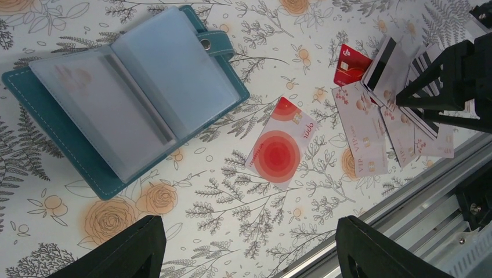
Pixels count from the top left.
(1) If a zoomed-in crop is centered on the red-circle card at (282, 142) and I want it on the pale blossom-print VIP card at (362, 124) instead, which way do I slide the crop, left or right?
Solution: right
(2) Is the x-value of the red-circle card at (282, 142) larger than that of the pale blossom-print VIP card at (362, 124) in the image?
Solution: no
